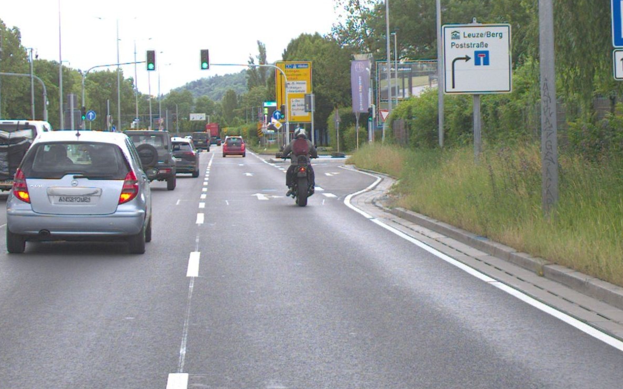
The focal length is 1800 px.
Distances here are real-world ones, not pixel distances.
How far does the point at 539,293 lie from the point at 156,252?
620 cm

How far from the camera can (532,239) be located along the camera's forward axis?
22.0m

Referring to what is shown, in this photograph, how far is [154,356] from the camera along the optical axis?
12.7 meters

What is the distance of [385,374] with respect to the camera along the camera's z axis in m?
11.6

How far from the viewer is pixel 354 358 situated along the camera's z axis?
12.5m

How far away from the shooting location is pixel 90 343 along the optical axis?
13.2 m

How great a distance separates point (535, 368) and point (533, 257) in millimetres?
9113

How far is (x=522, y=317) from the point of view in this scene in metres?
15.3

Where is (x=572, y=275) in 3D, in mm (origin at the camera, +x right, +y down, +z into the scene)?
(2705, 827, 18592)

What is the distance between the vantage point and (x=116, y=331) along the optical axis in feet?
46.4

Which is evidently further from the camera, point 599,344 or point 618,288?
point 618,288

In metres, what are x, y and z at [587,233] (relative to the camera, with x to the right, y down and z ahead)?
(3.40, 0.48, 22.18)

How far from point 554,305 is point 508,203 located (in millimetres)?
9281

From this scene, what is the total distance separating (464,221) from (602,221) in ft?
19.8

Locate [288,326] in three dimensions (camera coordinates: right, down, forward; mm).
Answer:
(-184, 1058, 14515)

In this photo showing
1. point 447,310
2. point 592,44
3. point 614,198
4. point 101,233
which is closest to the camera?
point 447,310

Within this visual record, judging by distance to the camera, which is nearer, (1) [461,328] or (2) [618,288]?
(1) [461,328]

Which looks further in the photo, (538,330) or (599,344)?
(538,330)

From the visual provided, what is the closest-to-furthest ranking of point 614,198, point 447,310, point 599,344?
point 599,344 → point 447,310 → point 614,198

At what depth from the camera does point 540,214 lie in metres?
23.3

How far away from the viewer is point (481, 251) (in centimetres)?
2373

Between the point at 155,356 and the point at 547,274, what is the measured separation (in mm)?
8165

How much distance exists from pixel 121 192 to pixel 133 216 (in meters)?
0.32
